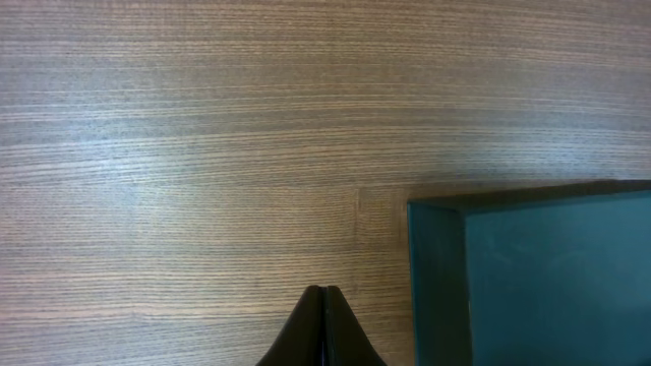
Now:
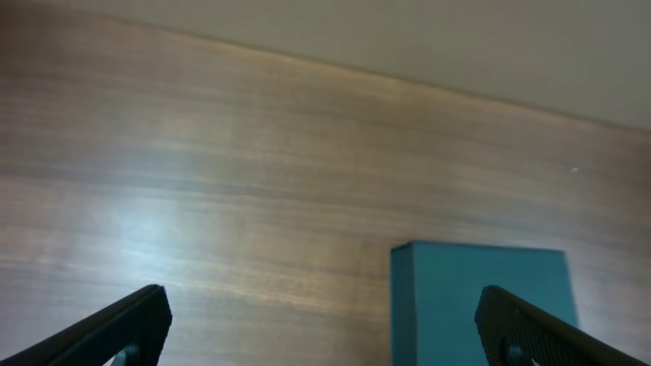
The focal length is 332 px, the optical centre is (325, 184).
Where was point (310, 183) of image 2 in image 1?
[246, 94]
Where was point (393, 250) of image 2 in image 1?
[412, 202]
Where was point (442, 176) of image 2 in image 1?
[498, 43]
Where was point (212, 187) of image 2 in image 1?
[54, 132]
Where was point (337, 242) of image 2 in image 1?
[311, 199]
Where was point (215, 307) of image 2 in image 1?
[117, 341]
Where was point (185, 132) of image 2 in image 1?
out of view
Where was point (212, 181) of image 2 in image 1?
[51, 120]
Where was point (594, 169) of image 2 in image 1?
out of view
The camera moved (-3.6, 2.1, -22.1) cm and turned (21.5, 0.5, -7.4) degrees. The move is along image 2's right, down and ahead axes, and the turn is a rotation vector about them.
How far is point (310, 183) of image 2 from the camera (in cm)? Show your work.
In image 1: (246, 94)
Lens distortion: small
With the camera's turn undone = (246, 94) rotated by (-21.5, -0.5, 7.4) degrees = (250, 211)
Shift in x = 250 − 310 = -60 px
Pixels from centre = 250 − 325 = -75 px
Depth = (focal length × move right − pixels from centre × move ahead) ÷ shift = (332 × (-3.6) − (-75) × (-22.1)) ÷ (-60) = (-1195.2 − 1657.5) ÷ (-60) = -2852.7 ÷ (-60) = 47.5 cm
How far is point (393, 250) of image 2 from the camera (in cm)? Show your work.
In image 1: (412, 202)
Lens distortion: small
With the camera's turn undone = (412, 202) rotated by (-21.5, -0.5, 7.4) degrees = (406, 348)
Shift in y = 348 − 250 = 98 px
Pixels from centre = 348 − 184 = 164 px
Depth = (focal length × move down − pixels from centre × move ahead) ÷ shift = (332 × 2.1 − 164 × (-22.1)) ÷ 98 = (697.2 − (-3624.4)) ÷ 98 = 4321.6 ÷ 98 = 44.1 cm
